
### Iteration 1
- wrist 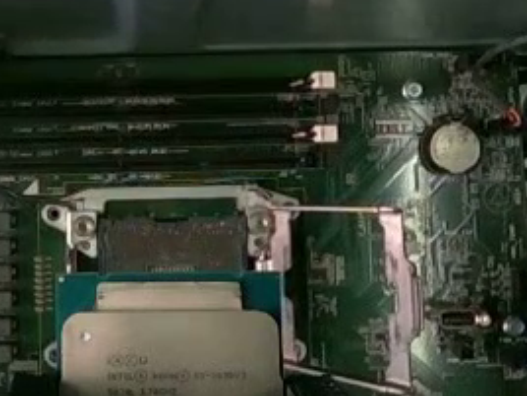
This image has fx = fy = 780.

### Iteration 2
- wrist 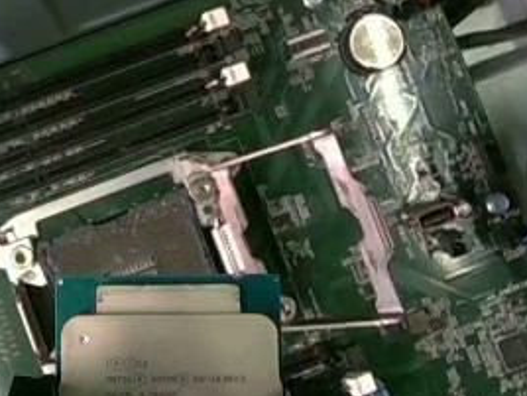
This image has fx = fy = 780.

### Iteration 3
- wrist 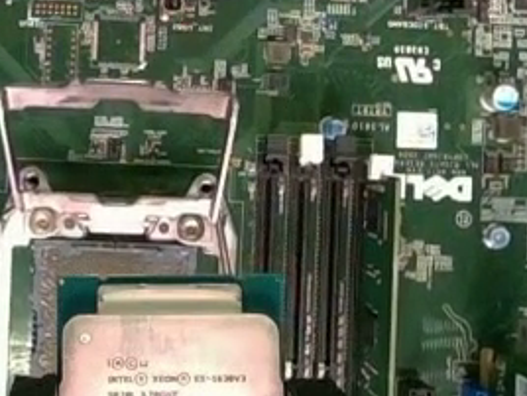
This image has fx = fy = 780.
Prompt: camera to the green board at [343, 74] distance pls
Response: Looks like 254 millimetres.

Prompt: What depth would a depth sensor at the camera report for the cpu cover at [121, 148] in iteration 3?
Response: Maybe 245 millimetres.

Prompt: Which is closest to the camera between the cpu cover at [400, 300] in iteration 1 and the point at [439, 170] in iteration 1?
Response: The cpu cover at [400, 300] in iteration 1 is closer to the camera.

